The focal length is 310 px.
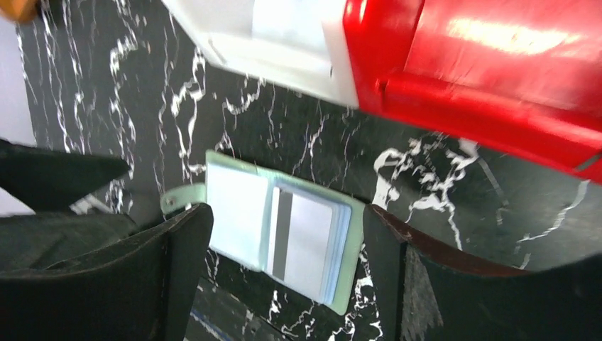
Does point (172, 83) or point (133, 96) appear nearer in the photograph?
point (172, 83)

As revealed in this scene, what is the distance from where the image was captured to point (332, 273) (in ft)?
0.79

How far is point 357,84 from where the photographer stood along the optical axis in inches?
6.20

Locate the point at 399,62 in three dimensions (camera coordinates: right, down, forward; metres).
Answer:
(0.052, -0.060, 0.164)

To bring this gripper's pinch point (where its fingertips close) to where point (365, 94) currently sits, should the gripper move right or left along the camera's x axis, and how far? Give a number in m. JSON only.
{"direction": "right", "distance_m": 0.042}

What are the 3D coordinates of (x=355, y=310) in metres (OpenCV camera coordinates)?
(0.045, 0.113, 0.254)

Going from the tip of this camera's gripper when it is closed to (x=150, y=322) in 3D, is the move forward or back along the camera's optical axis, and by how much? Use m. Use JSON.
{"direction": "back", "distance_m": 0.063}

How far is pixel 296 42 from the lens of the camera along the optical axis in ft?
0.72

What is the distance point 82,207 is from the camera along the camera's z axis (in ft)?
1.55

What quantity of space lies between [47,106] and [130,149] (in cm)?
21.0

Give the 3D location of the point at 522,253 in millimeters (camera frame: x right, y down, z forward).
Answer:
(131, 47, 180)

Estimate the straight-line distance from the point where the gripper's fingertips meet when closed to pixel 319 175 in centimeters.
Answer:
9.4

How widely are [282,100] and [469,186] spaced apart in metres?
0.14

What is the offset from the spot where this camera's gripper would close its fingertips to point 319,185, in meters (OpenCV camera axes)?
(0.021, -0.008, 0.090)

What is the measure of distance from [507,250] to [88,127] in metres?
0.48

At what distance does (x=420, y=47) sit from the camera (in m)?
0.18

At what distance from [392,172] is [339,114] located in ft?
0.18

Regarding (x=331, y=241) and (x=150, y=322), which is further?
(x=331, y=241)

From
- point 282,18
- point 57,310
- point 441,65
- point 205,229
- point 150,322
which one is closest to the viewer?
point 57,310

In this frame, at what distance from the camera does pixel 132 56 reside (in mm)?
321

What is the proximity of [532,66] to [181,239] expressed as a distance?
18.4 centimetres

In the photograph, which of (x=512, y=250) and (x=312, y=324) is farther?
(x=312, y=324)

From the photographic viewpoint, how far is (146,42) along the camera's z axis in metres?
0.30

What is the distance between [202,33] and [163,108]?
14.6 cm

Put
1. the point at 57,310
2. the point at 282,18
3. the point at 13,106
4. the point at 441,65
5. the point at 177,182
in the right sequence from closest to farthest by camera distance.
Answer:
the point at 57,310 → the point at 441,65 → the point at 282,18 → the point at 177,182 → the point at 13,106

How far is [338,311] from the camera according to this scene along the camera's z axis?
0.26m

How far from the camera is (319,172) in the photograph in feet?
0.78
